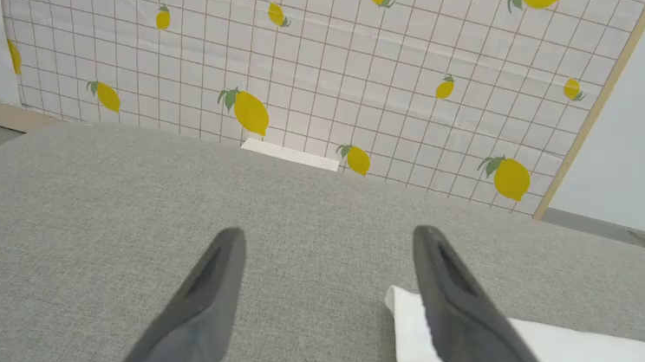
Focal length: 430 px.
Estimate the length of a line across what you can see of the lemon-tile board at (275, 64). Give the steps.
True size ≈ 125.4 cm
Opposite edges: (20, 64), (615, 64)
Size in the image = 615 − 20 = 595 px
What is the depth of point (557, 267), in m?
0.362
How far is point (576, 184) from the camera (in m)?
1.081
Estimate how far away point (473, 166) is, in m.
0.926
